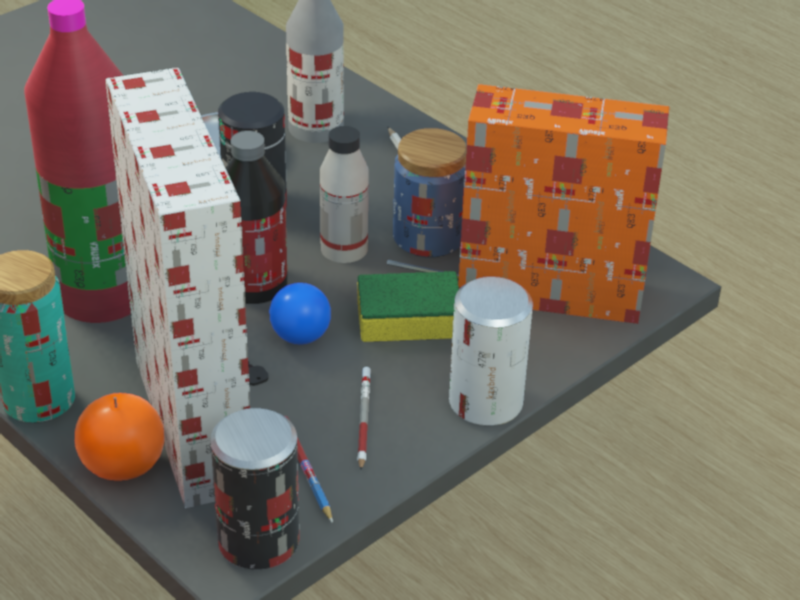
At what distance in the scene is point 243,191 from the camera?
144.8 cm

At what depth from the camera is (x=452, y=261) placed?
158.3cm

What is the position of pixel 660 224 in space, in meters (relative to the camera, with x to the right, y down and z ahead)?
(0.482, -0.140, 2.930)

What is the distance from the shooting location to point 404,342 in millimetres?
1485

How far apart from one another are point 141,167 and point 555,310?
50.1 centimetres

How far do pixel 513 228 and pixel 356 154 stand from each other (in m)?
0.170

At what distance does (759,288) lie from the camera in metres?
2.789

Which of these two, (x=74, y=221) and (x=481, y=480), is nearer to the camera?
(x=74, y=221)

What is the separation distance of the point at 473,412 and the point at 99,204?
0.381m

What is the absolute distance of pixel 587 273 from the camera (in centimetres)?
148.6

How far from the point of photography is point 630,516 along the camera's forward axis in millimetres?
2358

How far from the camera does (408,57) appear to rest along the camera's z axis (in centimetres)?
337.6

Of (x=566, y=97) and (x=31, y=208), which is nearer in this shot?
(x=566, y=97)

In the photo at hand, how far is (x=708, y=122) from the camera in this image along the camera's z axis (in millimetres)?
3205

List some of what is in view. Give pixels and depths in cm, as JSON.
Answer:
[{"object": "can", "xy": [256, 488], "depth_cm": 120.1}, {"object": "jar", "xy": [429, 192], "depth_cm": 152.9}]

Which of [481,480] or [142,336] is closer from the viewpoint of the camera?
[142,336]

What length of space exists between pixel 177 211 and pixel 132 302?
0.282 metres

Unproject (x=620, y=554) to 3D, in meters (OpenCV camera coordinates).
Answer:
(0.320, 0.369, 2.300)
